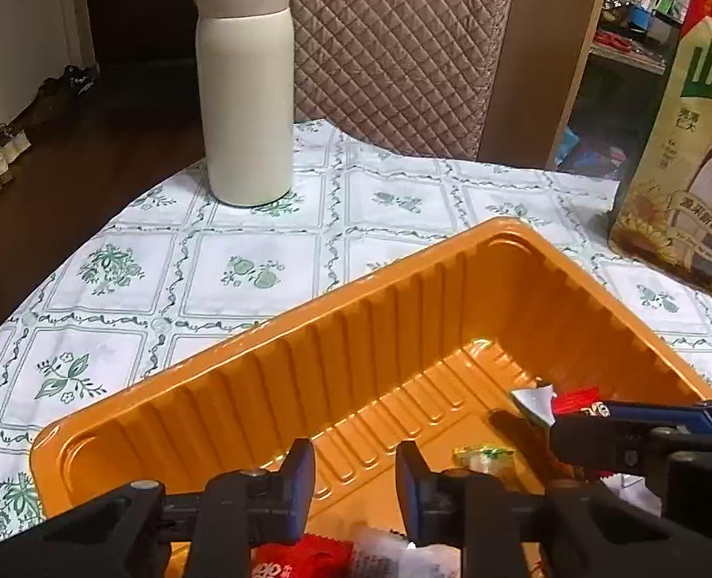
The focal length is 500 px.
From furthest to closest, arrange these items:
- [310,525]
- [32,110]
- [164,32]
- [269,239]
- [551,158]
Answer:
1. [164,32]
2. [32,110]
3. [551,158]
4. [269,239]
5. [310,525]

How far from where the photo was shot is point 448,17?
0.84 meters

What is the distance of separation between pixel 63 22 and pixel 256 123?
271.9 centimetres

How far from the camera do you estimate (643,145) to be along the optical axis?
0.998 feet

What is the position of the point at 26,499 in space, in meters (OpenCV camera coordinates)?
(-0.167, 0.102, 0.193)

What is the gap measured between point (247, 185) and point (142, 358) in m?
0.15

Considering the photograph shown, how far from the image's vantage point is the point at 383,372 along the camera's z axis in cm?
24.9

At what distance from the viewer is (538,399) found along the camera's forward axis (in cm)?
23.0

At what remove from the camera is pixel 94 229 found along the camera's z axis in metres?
1.48

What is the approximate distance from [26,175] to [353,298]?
208.6 centimetres

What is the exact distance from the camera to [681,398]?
20.2cm

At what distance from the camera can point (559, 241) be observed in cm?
36.6

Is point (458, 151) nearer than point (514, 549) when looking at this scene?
No

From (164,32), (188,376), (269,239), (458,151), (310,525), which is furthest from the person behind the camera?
(164,32)

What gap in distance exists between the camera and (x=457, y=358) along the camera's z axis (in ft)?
0.91

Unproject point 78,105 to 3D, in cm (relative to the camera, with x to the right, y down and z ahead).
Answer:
(-142.2, -97.7, 215.7)

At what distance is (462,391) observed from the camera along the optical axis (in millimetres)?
263

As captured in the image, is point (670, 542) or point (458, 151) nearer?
point (670, 542)

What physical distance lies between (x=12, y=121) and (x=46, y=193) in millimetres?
683

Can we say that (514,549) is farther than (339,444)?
No

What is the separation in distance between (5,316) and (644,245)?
1525 millimetres

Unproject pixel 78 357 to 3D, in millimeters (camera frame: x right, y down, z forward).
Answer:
(-164, 37, 258)

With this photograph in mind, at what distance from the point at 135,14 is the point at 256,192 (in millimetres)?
2692
